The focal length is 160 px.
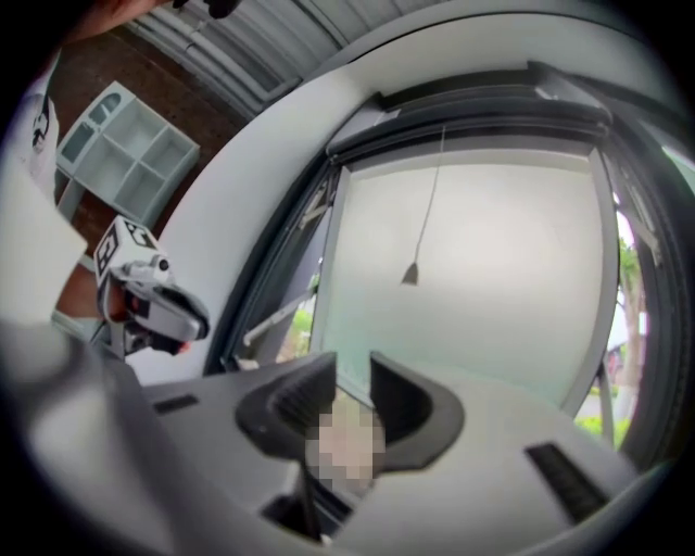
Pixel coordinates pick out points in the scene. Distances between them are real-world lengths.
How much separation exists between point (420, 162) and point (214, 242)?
63.7cm

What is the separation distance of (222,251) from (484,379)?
750 millimetres

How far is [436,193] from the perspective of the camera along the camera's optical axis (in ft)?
1.273

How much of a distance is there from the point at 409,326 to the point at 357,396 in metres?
0.278

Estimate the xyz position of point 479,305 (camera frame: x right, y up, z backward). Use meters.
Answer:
(0.288, -0.071, -0.311)

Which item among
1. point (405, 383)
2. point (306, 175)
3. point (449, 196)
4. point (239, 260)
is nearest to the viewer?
point (405, 383)

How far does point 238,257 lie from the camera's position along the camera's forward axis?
432 mm

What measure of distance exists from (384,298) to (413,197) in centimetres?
30.7

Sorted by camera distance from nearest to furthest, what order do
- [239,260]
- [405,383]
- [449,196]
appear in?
[405,383] → [449,196] → [239,260]

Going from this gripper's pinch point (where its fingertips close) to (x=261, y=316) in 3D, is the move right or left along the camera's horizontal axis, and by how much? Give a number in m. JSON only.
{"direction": "left", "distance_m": 0.272}

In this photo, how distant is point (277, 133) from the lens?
0.421m

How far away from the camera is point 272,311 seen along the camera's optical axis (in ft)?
1.623

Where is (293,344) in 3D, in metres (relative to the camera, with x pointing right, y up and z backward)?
(-0.247, -0.301, -0.645)

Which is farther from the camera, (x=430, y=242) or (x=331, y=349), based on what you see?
(x=331, y=349)

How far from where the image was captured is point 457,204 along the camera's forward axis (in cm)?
35.2

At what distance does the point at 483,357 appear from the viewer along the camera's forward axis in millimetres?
287

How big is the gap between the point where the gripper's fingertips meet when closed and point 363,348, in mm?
435

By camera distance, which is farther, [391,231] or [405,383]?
[391,231]

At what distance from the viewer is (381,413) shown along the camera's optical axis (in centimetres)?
9.6

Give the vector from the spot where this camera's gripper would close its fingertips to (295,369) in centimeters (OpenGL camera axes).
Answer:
(-2.2, 0.4, 3.2)

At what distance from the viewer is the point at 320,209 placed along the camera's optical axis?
1.811ft

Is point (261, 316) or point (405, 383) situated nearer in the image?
point (405, 383)

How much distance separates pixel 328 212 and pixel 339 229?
0.252ft

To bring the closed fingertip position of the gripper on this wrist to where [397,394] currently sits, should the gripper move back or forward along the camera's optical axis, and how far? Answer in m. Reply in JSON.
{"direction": "back", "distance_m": 0.021}

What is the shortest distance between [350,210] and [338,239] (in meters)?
0.119

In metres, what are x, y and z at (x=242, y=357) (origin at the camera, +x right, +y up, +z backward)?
(-0.337, -0.259, -0.420)

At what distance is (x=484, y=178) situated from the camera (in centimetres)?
30.5
